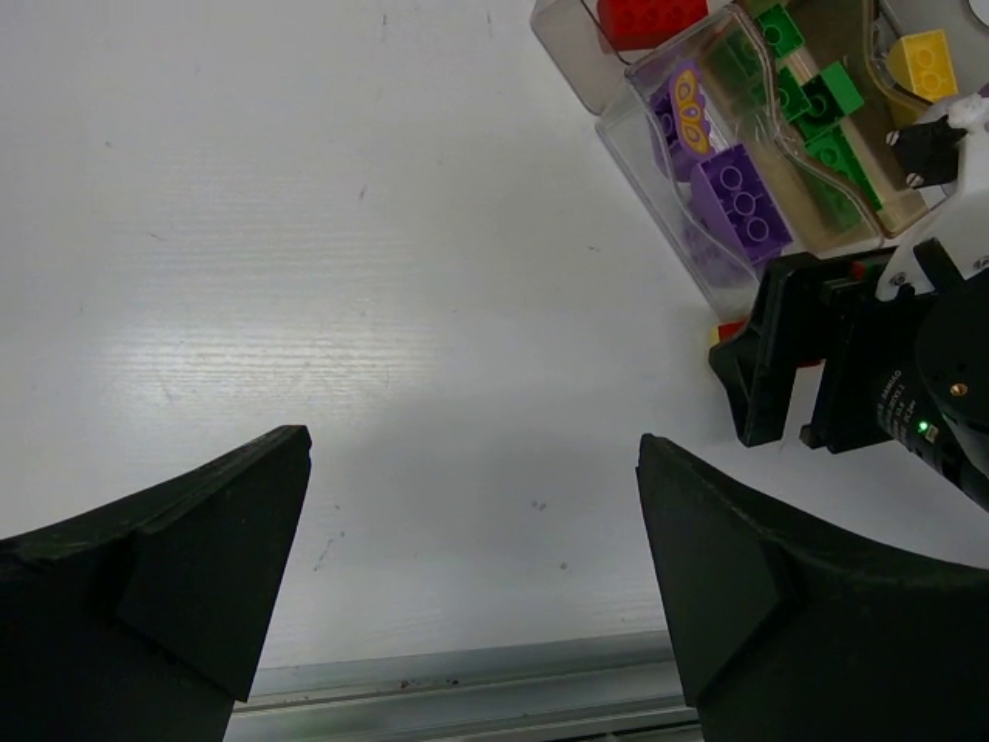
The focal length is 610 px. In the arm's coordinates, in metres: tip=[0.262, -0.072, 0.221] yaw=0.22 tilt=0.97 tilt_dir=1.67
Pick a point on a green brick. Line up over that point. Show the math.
Green brick: at (781, 31)
Going straight down, the gripper lands at: (422, 432)
Error right in the image ≈ 0.218 m
Error up in the image ≈ 0.250 m
Image right, in the arm's axes = (cos(yaw), sin(yaw)) = (cos(0.22), sin(0.22)) = (0.976, 0.218)
Image up, in the arm's axes = (-sin(yaw), cos(yaw)) = (-0.218, 0.976)
Move = error right × image right + error up × image up = 0.218 × (0.976, 0.218) + 0.250 × (-0.218, 0.976) = (0.158, 0.292) m
Target = tip + move = (0.262, -0.072) + (0.158, 0.292) = (0.420, 0.220) m
Length of the move = √(0.158² + 0.292²) = 0.332 m
Already lined up (within 0.02 m)? 0.332 ≥ 0.02, so no
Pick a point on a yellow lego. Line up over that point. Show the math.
Yellow lego: at (918, 62)
Going straight down, the gripper lands at: (422, 432)
Error right in the image ≈ 0.315 m
Error up in the image ≈ 0.240 m
Image right, in the arm's axes = (cos(yaw), sin(yaw)) = (cos(0.22), sin(0.22)) = (0.976, 0.218)
Image up, in the arm's axes = (-sin(yaw), cos(yaw)) = (-0.218, 0.976)
Move = error right × image right + error up × image up = 0.315 × (0.976, 0.218) + 0.240 × (-0.218, 0.976) = (0.255, 0.303) m
Target = tip + move = (0.262, -0.072) + (0.255, 0.303) = (0.517, 0.231) m
Length of the move = √(0.255² + 0.303²) = 0.396 m
Already lined up (within 0.02 m)? 0.396 ≥ 0.02, so no
